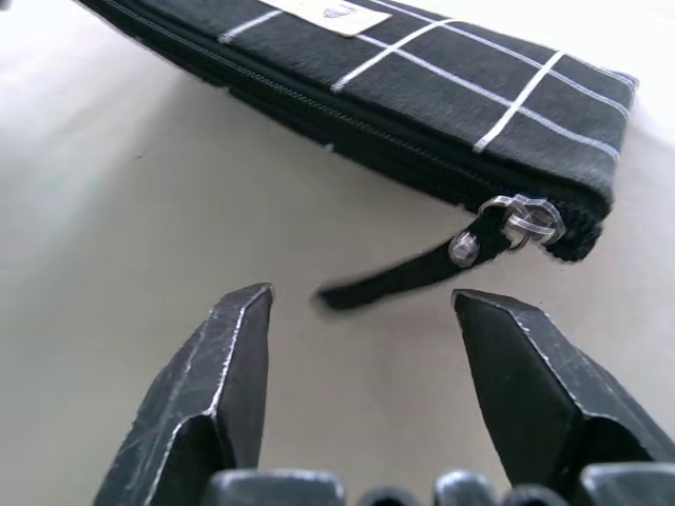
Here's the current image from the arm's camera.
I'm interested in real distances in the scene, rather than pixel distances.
How far is the spot at pixel (78,110) from the spot at pixel (406,56)?

18.2 cm

How far is the spot at pixel (332,42) from the spot at pixel (493,91)?

5.4 cm

How far is the spot at pixel (64,166) from the spot at pixel (253,91)?

12.8 cm

Looking at this photo, is the spot at pixel (253,91) or the spot at pixel (78,110) farther from where the picture was taken?

the spot at pixel (78,110)

Estimate how far from the lens the spot at pixel (64,166) is.

20.6 cm

What depth does the camera see the spot at pixel (493,91) at?

13.1 cm

